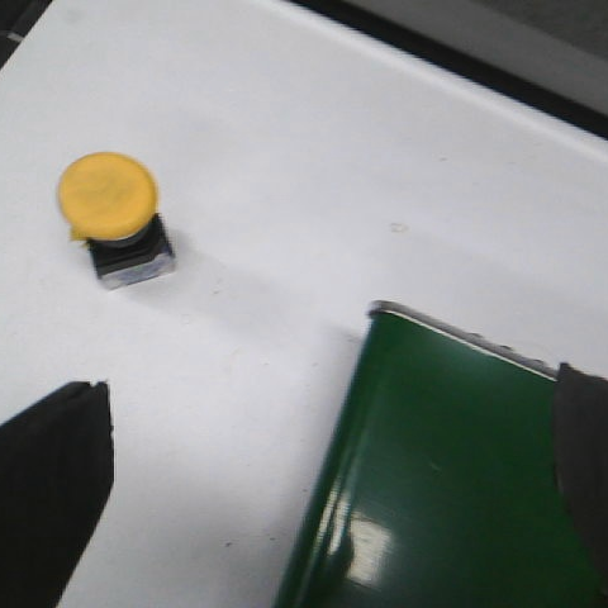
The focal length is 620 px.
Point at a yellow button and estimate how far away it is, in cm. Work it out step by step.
Location: (107, 190)
Endpoints: (107, 152), (107, 240)
Apparent size = 240 − 152 = 88 px
Actual size ≈ 3.6 cm
Depth = focal length × actual size ÷ apparent size = 620 × 3.6 ÷ 88 = 25.4 cm
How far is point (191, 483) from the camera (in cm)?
28.1
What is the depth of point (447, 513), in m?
0.232
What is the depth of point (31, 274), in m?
0.301
